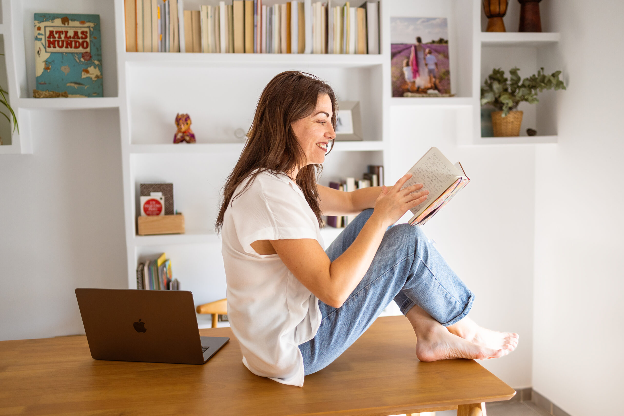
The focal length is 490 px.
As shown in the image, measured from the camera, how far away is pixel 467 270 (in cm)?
279

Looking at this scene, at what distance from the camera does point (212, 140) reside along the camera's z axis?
8.27 ft

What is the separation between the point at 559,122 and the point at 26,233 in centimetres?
277

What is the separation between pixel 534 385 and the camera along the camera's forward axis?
9.30 feet

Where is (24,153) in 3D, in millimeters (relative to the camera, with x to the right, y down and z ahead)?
(-1370, -258, 2352)

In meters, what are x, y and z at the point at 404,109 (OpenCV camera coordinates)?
(0.50, -0.53, 2.65)

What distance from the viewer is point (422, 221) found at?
1467 millimetres

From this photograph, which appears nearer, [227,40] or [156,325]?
[156,325]

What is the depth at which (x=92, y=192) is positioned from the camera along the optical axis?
2.47 metres

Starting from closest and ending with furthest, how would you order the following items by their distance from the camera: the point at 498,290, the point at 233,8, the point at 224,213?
the point at 224,213 → the point at 233,8 → the point at 498,290

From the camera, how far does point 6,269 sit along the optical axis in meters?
2.44

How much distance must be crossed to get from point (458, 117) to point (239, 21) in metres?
1.26

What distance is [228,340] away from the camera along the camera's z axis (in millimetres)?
1778

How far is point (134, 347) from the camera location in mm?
1567

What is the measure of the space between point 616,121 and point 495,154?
0.68 m

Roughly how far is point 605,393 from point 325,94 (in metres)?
1.92

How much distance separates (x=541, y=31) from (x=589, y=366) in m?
1.74

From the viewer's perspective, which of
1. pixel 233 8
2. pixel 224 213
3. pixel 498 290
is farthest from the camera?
pixel 498 290

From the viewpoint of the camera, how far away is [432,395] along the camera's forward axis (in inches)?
51.8

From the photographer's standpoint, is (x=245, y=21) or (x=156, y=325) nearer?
(x=156, y=325)

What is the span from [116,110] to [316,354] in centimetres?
169

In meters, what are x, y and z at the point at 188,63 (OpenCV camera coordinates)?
(-0.59, -0.69, 2.37)
